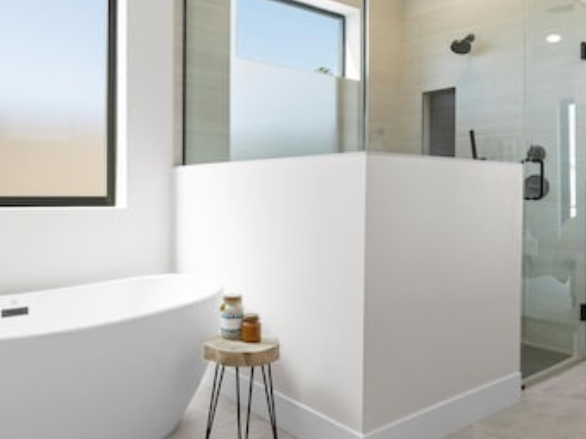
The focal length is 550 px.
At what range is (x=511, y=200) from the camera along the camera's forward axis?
8.71 ft

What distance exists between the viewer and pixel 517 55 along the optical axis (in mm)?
2638

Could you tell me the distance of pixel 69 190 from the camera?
9.11ft

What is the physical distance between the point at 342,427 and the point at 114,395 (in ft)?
2.70

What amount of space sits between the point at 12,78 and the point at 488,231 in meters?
2.35

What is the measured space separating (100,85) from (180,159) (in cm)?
58

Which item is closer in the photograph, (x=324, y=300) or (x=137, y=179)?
(x=324, y=300)

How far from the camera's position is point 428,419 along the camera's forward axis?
2257 millimetres

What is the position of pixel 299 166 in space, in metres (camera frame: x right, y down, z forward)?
(0.02, -0.21, 2.20)

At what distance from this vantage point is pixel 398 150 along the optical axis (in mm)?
2080

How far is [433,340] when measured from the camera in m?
2.28

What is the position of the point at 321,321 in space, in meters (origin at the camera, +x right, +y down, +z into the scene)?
(0.10, 0.38, 2.16)

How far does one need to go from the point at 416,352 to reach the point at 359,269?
45cm

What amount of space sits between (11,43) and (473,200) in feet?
7.49

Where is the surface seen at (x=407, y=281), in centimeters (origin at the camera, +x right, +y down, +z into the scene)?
(42, 23, 215)

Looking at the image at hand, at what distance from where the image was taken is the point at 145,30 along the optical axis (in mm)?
2844

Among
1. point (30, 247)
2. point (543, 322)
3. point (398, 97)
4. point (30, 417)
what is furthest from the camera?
point (543, 322)

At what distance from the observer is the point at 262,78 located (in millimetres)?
2434

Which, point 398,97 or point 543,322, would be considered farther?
point 543,322

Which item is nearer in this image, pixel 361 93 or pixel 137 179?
pixel 361 93

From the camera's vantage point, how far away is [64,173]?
9.06ft

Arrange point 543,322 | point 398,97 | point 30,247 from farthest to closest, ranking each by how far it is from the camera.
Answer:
1. point 543,322
2. point 30,247
3. point 398,97

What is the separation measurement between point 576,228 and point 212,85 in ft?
7.15
